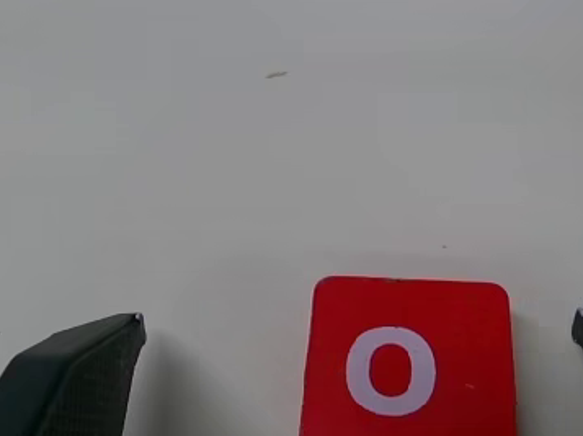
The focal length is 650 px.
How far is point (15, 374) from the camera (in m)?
0.07
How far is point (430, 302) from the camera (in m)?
0.11
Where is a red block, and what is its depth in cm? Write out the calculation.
Pixel: (410, 356)
Endpoints: (305, 377), (512, 387)
Apparent size = sqrt((512 - 305)**2 + (387 - 377)**2) = 207 px
Real size ~ 3.2 cm
Depth = focal length * real size / apparent size = 650 * 3.2 / 207 = 10.0 cm
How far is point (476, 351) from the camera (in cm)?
10.2
